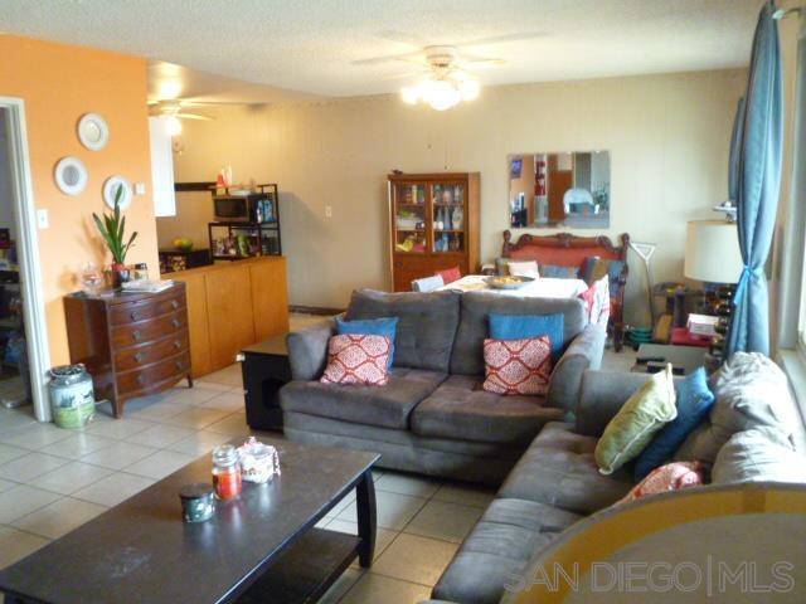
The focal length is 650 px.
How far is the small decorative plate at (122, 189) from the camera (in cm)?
465.6
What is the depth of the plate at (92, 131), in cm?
453.9
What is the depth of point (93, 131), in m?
4.524
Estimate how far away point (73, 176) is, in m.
4.327
